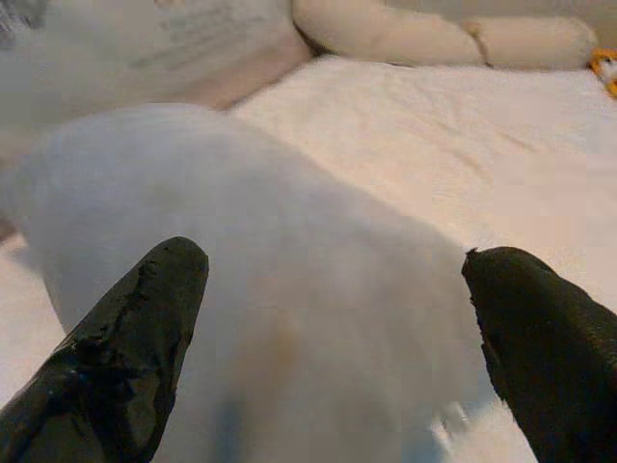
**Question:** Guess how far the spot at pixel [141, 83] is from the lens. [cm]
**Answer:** roughly 60.4 cm

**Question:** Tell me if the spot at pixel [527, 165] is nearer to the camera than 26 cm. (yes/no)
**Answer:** no

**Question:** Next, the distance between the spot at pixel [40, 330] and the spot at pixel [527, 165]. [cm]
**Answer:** roughly 60.2 cm

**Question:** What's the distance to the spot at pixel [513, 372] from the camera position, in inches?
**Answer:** roughly 3.1 in

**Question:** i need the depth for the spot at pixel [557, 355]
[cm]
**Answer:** roughly 6.9 cm

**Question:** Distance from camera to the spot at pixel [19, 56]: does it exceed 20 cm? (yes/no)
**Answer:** yes

